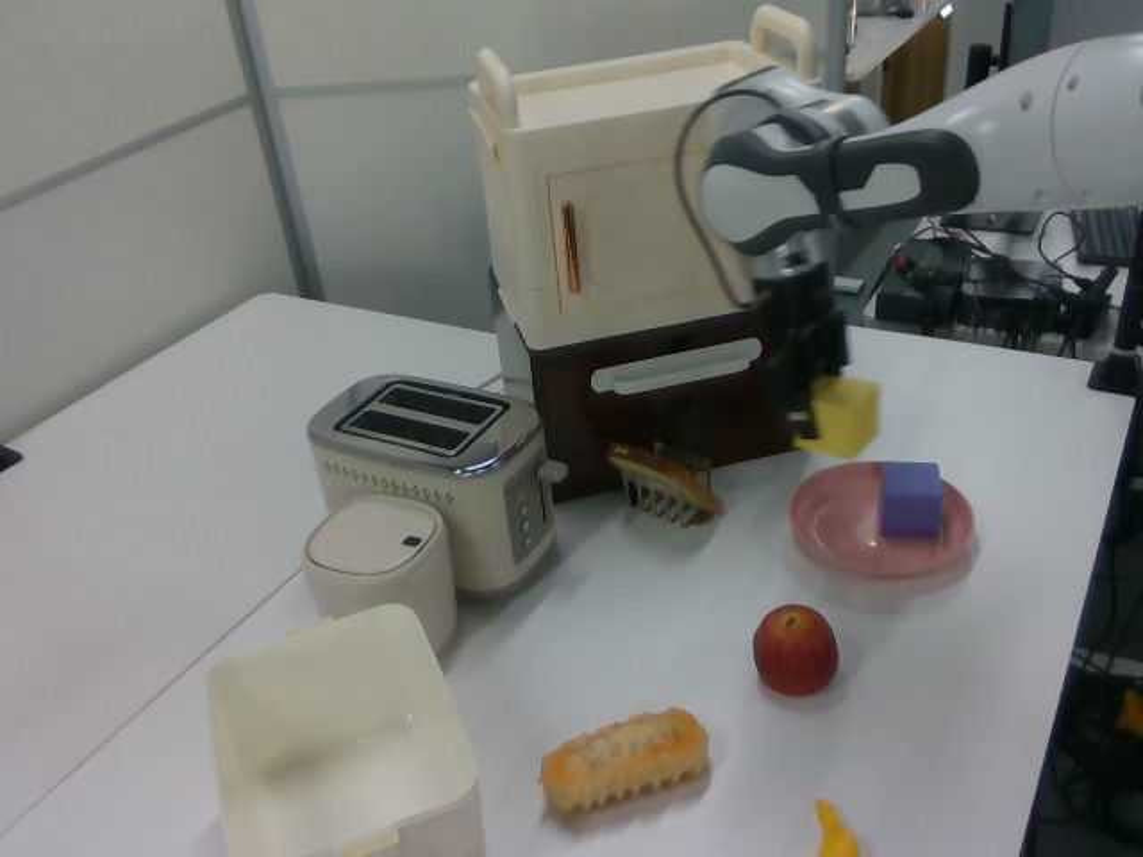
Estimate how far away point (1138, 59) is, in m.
0.66
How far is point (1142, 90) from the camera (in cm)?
64.7
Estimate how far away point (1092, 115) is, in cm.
67.0
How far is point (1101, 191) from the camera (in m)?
0.69
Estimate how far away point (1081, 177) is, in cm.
69.4
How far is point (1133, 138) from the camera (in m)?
0.65
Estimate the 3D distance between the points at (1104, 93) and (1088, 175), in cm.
5.1
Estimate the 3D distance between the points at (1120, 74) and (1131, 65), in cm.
0.7
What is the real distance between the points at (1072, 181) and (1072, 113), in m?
0.04
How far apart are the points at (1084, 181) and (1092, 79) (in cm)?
6.2
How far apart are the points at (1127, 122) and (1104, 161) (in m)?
0.03
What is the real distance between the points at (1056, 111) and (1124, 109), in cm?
4.4
